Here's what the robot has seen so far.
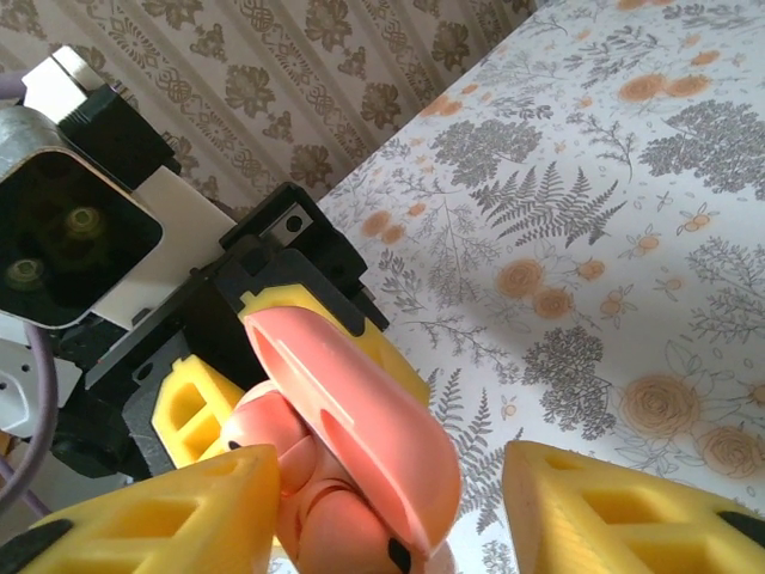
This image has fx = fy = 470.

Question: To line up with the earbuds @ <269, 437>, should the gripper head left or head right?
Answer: Left.

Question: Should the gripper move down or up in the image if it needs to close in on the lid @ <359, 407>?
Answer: Up.

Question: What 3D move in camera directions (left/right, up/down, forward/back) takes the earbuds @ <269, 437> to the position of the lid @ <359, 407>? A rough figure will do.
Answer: 2cm right, 1cm up, 2cm back.

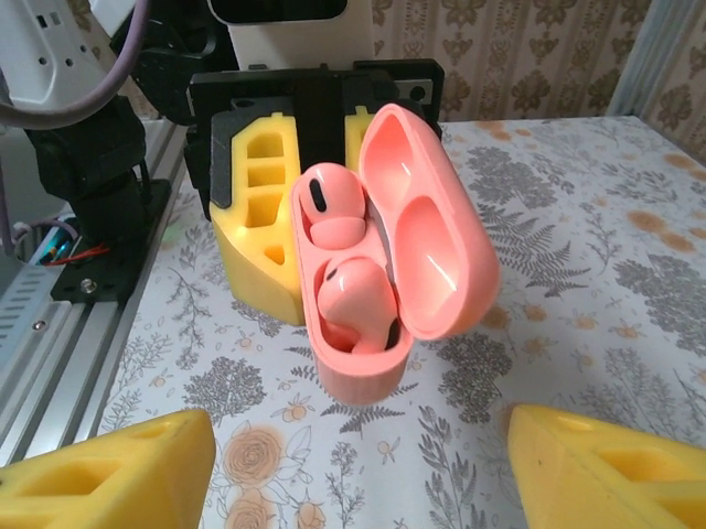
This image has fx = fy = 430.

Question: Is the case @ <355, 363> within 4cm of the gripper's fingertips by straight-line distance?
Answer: Yep.

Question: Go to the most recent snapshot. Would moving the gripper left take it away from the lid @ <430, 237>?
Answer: Yep.

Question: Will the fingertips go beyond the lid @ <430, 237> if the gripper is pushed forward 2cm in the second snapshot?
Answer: Yep.

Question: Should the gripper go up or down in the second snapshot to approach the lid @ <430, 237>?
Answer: Up.

